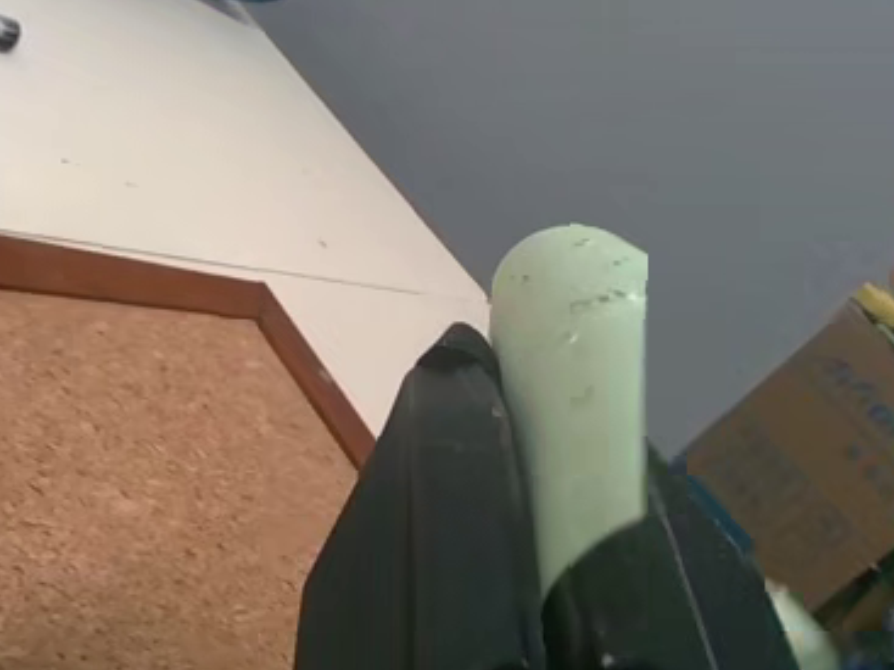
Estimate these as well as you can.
Ignore everything else; how wide is the green note at (573, 352) (centimeters)?
=> 1.0 cm
What's the distance to the green note at (573, 352) from the camera position (centimeters)?
=> 7.6 cm
